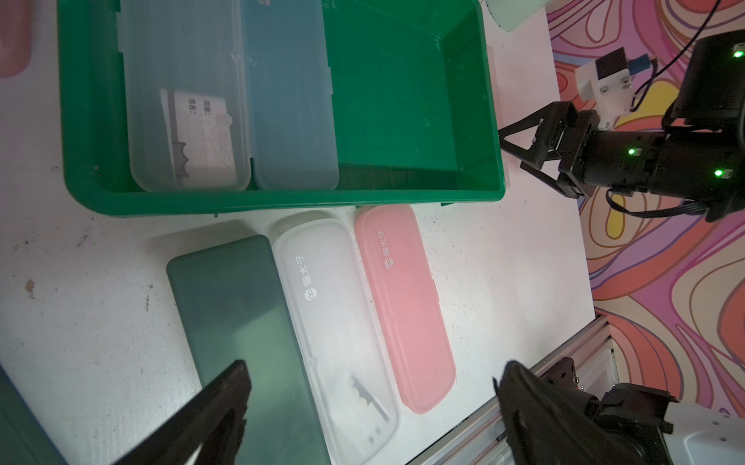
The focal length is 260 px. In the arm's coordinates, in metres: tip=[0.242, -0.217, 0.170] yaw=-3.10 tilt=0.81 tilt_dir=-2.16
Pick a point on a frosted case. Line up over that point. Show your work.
Frosted case: at (319, 270)
Going straight down, the gripper lands at: (283, 320)
Error right in the picture ≈ 0.031 m
Error up in the picture ≈ 0.037 m
Picture right, in the arm's axes = (cos(yaw), sin(yaw)) = (cos(-3.10), sin(-3.10)) = (-0.999, -0.042)
Picture up, in the arm's axes = (-sin(yaw), cos(yaw)) = (0.042, -0.999)
Move = error right × picture right + error up × picture up = 0.031 × (-0.999, -0.042) + 0.037 × (0.042, -0.999) = (-0.029, -0.038) m
Target = tip + move = (0.242, -0.217) + (-0.029, -0.038) = (0.213, -0.255) m
Distance to move = √((-0.029)² + (-0.038)²) = 0.048 m
Lined up to begin with (within 0.02 m)? 0.048 ≥ 0.02, so no
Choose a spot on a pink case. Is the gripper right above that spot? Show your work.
Pink case: at (386, 228)
Going straight down, the gripper lands at: (283, 320)
Error right in the picture ≈ 0.103 m
Error up in the picture ≈ 0.078 m
Picture right, in the arm's axes = (cos(yaw), sin(yaw)) = (cos(-3.10), sin(-3.10)) = (-0.999, -0.042)
Picture up, in the arm's axes = (-sin(yaw), cos(yaw)) = (0.042, -0.999)
Move = error right × picture right + error up × picture up = 0.103 × (-0.999, -0.042) + 0.078 × (0.042, -0.999) = (-0.100, -0.082) m
Target = tip + move = (0.242, -0.217) + (-0.100, -0.082) = (0.142, -0.299) m
Distance to move = √((-0.100)² + (-0.082)²) = 0.129 m
Lined up (within 0.02 m)? 0.129 ≥ 0.02, so no
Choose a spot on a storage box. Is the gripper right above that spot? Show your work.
Storage box: at (415, 123)
Going straight down, the gripper lands at: (283, 320)
Error right in the picture ≈ 0.155 m
Error up in the picture ≈ 0.210 m
Picture right, in the arm's axes = (cos(yaw), sin(yaw)) = (cos(-3.10), sin(-3.10)) = (-0.999, -0.042)
Picture up, in the arm's axes = (-sin(yaw), cos(yaw)) = (0.042, -0.999)
Move = error right × picture right + error up × picture up = 0.155 × (-0.999, -0.042) + 0.210 × (0.042, -0.999) = (-0.146, -0.216) m
Target = tip + move = (0.242, -0.217) + (-0.146, -0.216) = (0.096, -0.433) m
Distance to move = √((-0.146)² + (-0.216)²) = 0.261 m
Lined up (within 0.02 m)? 0.261 ≥ 0.02, so no
